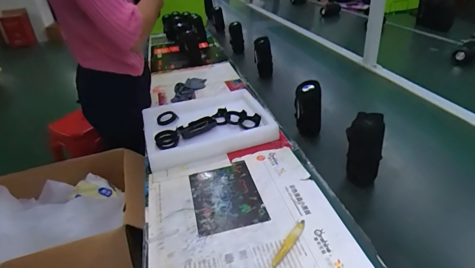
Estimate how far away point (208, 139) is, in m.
0.919
